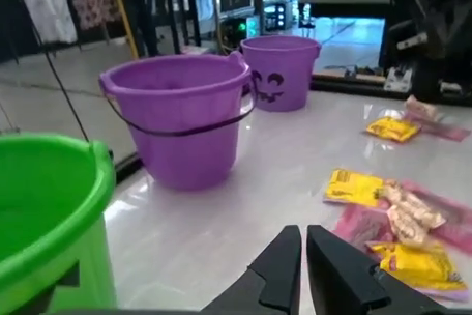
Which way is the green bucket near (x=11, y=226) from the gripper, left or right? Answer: left
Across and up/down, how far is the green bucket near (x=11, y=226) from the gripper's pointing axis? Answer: left: 21.0 cm, then down: 5.8 cm
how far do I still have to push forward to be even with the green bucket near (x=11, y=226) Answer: approximately 13.0 cm
